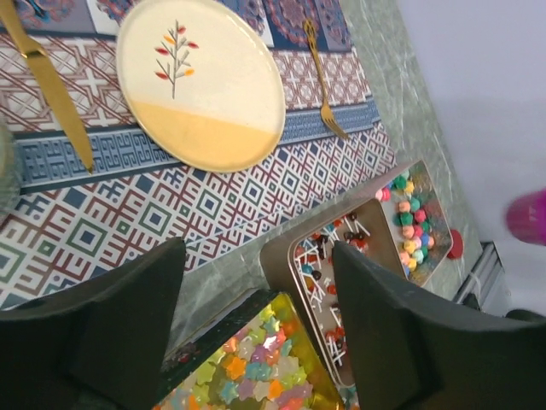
Prompt: Tell which is farther away: the point at x=74, y=278 or the point at x=294, y=123.
Response: The point at x=294, y=123

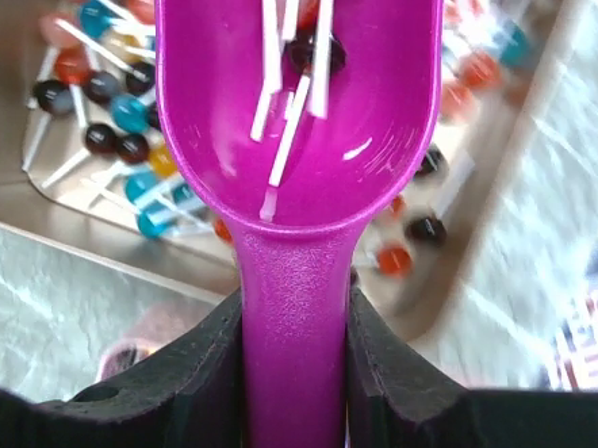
Prompt: Tell which is farther away: the point at x=72, y=378 or the point at x=179, y=378.
Response: The point at x=72, y=378

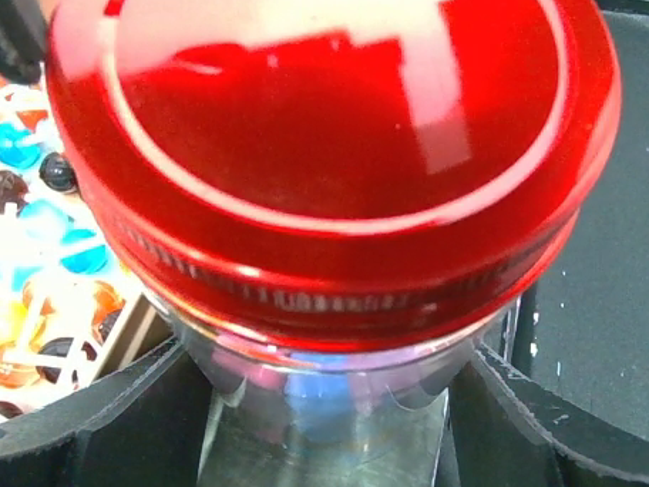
Prompt: Tell which is farther away: the point at x=125, y=341 or the point at x=57, y=49.
Response: The point at x=125, y=341

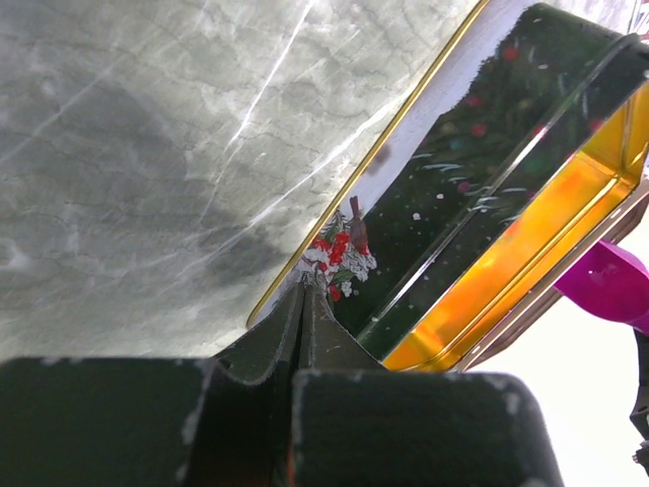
Prompt: Tell which is farther away: the point at x=50, y=182 or the point at x=611, y=344.
Response: The point at x=611, y=344

